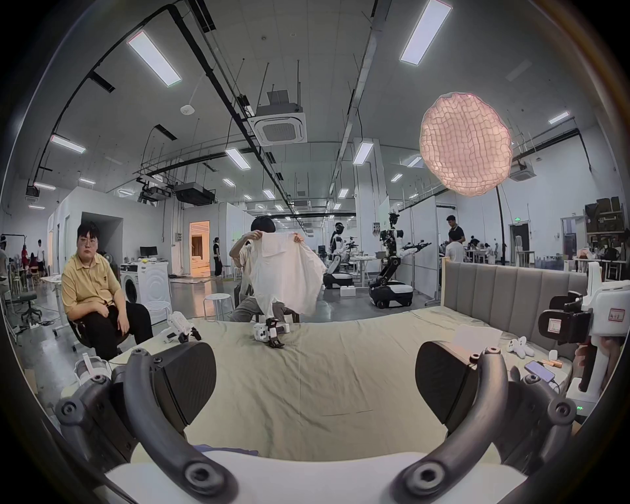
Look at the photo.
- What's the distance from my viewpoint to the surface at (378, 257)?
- 394.6 cm
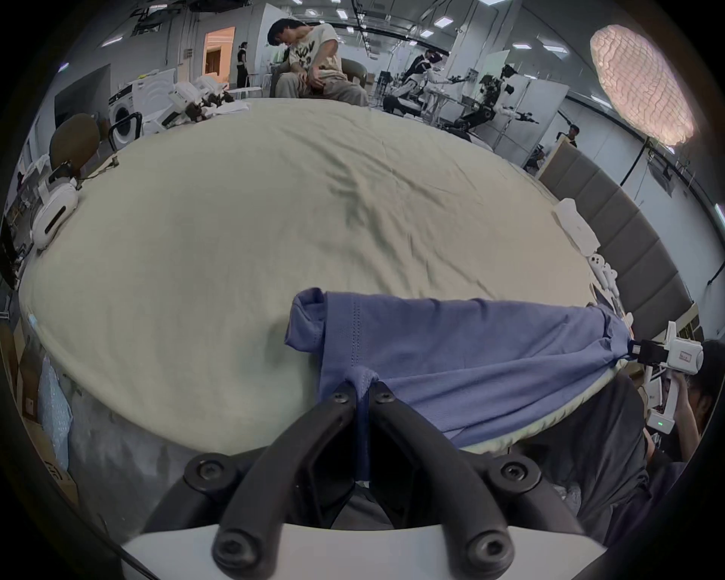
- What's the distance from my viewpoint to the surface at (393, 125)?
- 58.3 cm
